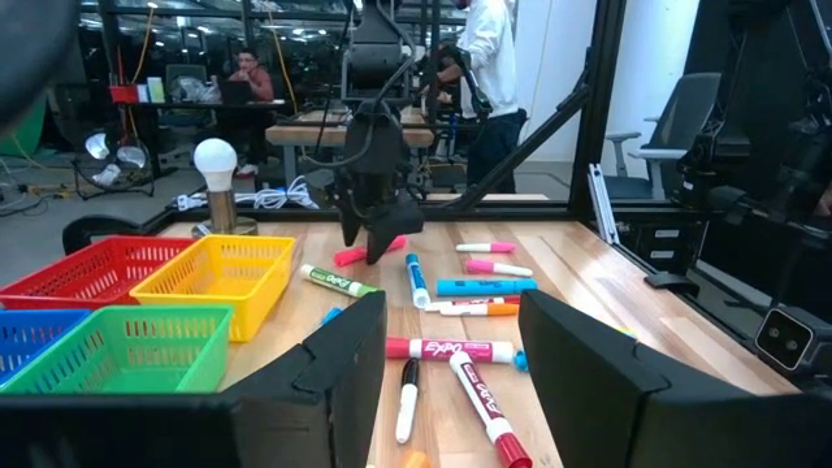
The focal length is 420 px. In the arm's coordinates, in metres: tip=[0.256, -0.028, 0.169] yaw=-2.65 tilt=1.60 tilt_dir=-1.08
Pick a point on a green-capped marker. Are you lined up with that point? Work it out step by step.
Green-capped marker: pixel (336, 281)
Spot straight below the gripper: below the picture
Gap right in the picture ≈ -0.116 m
Gap up in the picture ≈ 0.362 m
Picture right, in the arm's axes = (cos(yaw), sin(yaw)) = (cos(-2.65), sin(-2.65)) = (-0.882, -0.472)
Picture up, in the arm's axes = (-sin(yaw), cos(yaw)) = (0.472, -0.882)
Move = gap right × picture right + gap up × picture up = -0.116 × (-0.882, -0.472) + 0.362 × (0.472, -0.882) = (0.273, -0.265) m
Goal = tip + move = (0.256, -0.028) + (0.273, -0.265) = (0.529, -0.293) m
Distance to move = √(0.273² + (-0.265)²) = 0.380 m
Lined up (within 0.02 m)? 0.380 ≥ 0.02, so no
